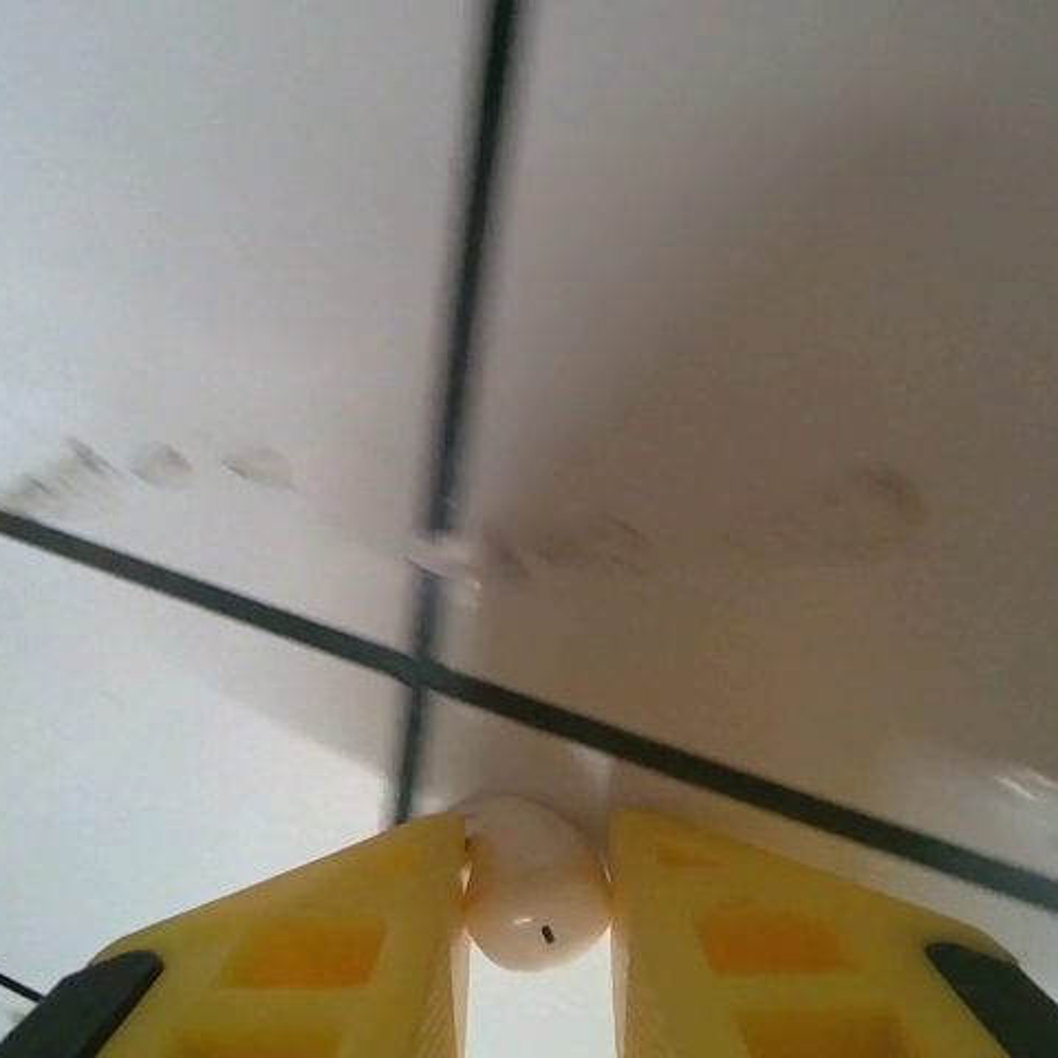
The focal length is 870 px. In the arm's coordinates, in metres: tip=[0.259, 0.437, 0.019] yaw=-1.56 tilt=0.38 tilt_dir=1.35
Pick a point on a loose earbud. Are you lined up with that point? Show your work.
Loose earbud: at (523, 867)
Where the gripper would land: (536, 859)
Gap right in the image: about 0.000 m
Gap up in the image: about 0.001 m
Image right, in the arm's axes = (cos(yaw), sin(yaw)) = (cos(-1.56), sin(-1.56)) = (0.011, -1.000)
Image up, in the arm's axes = (-sin(yaw), cos(yaw)) = (1.000, 0.011)
Move = gap right * image right + gap up * image up = 0.000 * (0.011, -1.000) + 0.001 * (1.000, 0.011) = (0.001, 0.000) m
Target = tip + move = (0.259, 0.437) + (0.001, 0.000) = (0.260, 0.437) m
Distance to move = sqrt(0.001^2 + 0.000^2) = 0.001 m
Lined up (within 0.02 m)? 0.001 < 0.02, so yes
